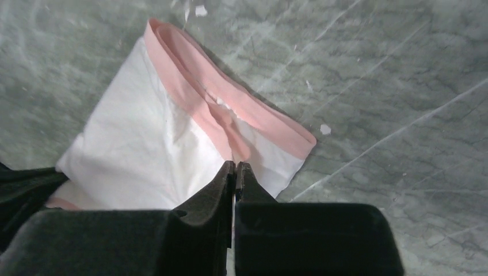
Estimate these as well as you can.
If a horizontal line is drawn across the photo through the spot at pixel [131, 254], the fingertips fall above it.
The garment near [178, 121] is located 64 mm from the end effector's fingertips.
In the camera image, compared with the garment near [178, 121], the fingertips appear lower.
